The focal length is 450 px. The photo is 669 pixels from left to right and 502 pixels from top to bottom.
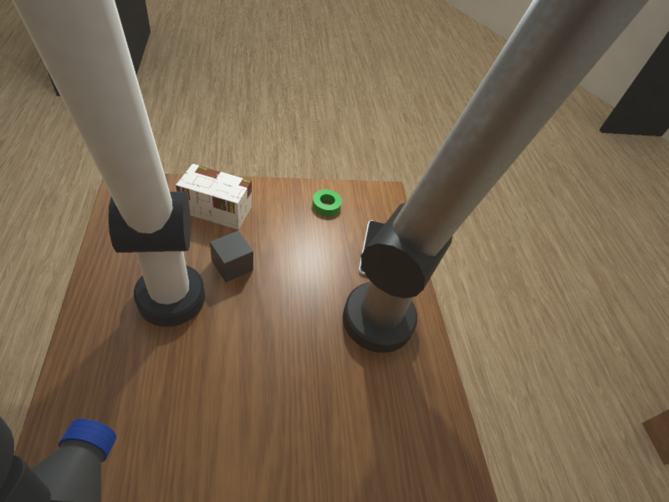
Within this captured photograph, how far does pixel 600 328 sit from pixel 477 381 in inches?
23.47

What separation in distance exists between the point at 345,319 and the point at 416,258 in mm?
225

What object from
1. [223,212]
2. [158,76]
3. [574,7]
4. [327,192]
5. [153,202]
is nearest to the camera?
[574,7]

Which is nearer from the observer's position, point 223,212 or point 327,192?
point 223,212

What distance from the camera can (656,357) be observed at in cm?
164.1

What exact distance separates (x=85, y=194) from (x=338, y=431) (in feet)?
5.107

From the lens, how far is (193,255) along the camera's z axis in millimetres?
810

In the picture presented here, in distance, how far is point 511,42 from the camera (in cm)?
38.1

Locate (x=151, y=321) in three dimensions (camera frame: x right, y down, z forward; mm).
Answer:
(-288, 111, 703)

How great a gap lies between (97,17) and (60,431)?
0.534 metres

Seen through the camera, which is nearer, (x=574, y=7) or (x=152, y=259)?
(x=574, y=7)

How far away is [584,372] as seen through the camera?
155.7 centimetres

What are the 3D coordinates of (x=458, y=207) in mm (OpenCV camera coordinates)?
(139, -49, 498)

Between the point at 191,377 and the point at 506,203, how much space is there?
1.788 m

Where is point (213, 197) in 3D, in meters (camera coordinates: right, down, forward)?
(-0.221, -0.097, 0.815)

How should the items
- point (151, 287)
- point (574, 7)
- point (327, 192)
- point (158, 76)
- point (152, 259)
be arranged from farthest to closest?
point (158, 76)
point (327, 192)
point (151, 287)
point (152, 259)
point (574, 7)

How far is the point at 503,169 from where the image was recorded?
45.6 centimetres

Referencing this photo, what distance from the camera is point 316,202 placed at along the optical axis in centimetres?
91.5

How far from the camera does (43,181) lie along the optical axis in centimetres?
176.6

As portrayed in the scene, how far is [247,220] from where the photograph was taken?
0.883m

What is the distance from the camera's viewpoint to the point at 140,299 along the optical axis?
69.9cm

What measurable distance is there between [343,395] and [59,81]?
53.7 cm

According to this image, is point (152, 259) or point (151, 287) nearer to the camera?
point (152, 259)
